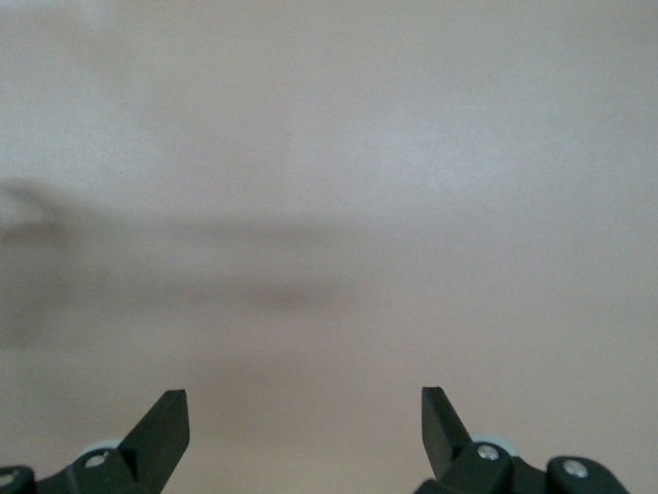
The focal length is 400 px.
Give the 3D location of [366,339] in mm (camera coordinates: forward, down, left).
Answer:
(581, 132, -51)

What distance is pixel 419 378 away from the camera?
583 millimetres

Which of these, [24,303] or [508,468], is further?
[24,303]

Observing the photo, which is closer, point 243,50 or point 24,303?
point 243,50

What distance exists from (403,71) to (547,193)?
0.251 m

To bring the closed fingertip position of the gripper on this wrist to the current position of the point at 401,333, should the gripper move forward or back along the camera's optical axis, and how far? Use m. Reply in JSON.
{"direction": "forward", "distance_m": 0.411}

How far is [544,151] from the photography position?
1.703ft

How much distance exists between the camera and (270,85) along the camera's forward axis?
533 millimetres

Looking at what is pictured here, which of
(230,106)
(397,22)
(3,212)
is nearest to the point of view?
(397,22)

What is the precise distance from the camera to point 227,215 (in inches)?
22.35

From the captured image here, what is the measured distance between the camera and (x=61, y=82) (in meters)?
0.555

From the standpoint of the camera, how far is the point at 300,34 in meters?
0.519

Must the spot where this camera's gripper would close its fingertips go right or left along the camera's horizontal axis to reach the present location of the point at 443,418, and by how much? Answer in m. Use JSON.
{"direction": "right", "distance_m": 0.046}

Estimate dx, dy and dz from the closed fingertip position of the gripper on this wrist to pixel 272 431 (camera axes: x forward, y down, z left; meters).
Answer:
(0.452, 0.225, 0.080)

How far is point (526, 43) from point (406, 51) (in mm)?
151

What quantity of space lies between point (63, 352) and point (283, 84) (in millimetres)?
534

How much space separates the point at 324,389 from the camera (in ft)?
1.964

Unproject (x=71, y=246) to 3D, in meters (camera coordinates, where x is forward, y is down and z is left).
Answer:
(0.595, -0.003, 0.392)

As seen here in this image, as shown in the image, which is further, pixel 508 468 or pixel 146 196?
pixel 146 196

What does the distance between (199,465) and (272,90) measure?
58.7 centimetres

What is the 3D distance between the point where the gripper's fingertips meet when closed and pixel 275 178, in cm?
42.6

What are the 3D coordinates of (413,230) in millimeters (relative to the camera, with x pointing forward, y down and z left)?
(550, -26, -114)

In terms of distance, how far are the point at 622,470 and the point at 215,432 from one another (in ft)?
2.008

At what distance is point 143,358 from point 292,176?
0.366 meters

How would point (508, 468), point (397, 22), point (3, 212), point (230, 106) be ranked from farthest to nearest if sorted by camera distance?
point (3, 212) > point (230, 106) > point (397, 22) > point (508, 468)

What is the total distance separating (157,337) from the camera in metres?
0.607

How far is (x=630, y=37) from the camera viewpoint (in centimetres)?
48.8
